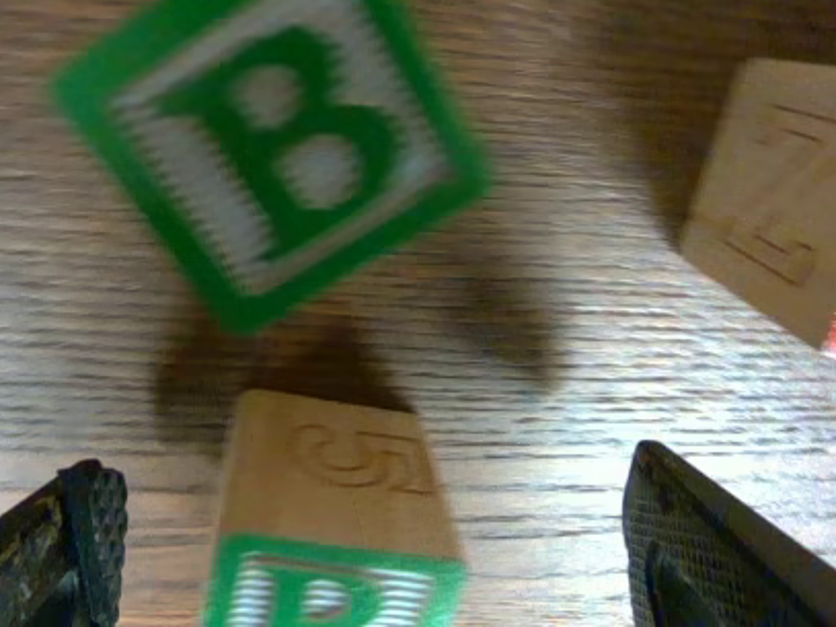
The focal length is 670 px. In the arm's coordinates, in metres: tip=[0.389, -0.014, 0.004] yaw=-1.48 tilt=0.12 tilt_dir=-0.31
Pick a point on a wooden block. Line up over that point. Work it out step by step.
Wooden block: at (339, 547)
Spot straight below the gripper: (345, 494)
Gap right in the image ≈ -0.001 m
Gap up in the image ≈ 0.007 m, after correcting for the viewing angle (in raw pixels, the point is below the landing spot)
Image right, in the arm's axes = (cos(yaw), sin(yaw)) = (cos(-1.48), sin(-1.48)) = (0.091, -0.996)
Image up, in the arm's axes = (-sin(yaw), cos(yaw)) = (0.996, 0.091)
Move = gap right · image right + gap up · image up = -0.001 · (0.091, -0.996) + 0.007 · (0.996, 0.091) = (0.007, 0.002) m
Goal = tip + move = (0.389, -0.014) + (0.007, 0.002) = (0.396, -0.012) m
Length of the move = √(0.007² + 0.002²) = 0.007 m
Lined up before the move (within 0.02 m)? 0.007 < 0.02, so yes
